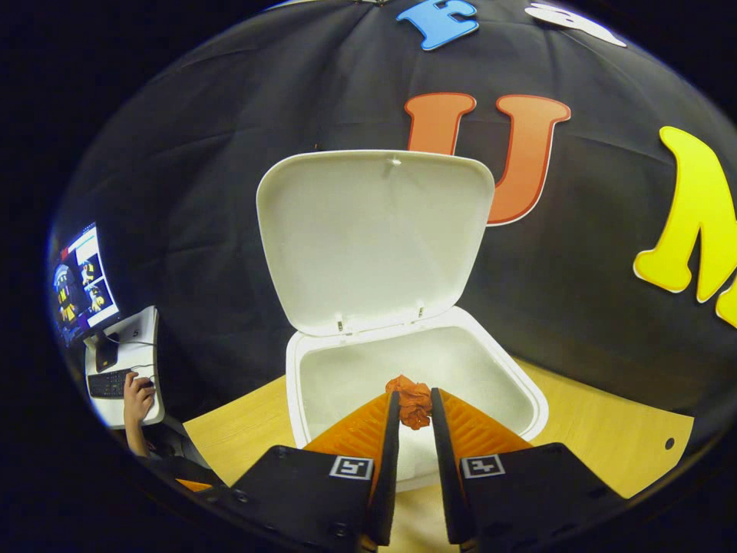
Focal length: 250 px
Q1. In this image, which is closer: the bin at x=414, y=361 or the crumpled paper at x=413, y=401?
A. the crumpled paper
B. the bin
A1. A

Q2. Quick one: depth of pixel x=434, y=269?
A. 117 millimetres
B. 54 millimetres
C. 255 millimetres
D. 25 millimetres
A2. C

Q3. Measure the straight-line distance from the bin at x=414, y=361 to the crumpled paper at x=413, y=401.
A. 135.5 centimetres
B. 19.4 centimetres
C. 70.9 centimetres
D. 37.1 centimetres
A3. B

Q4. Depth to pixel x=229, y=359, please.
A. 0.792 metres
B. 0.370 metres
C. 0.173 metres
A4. A

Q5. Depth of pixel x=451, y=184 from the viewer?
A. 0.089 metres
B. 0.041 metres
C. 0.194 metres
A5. C

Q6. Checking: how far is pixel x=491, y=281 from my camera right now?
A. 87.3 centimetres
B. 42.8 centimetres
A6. B

